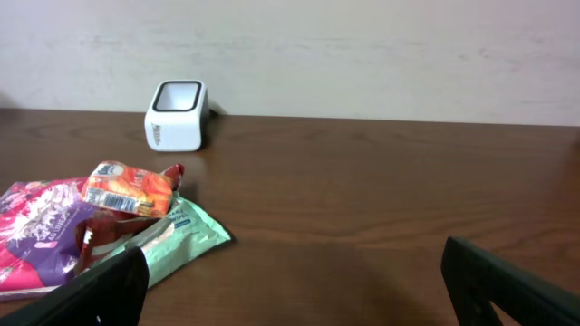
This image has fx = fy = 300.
Which way, right or left, should the barcode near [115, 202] be pushed, as seen from the camera, to bring it to the middle of the picture?
right
Which way should the wrist camera pan, right or left, to push the barcode out of the image soonest?
right
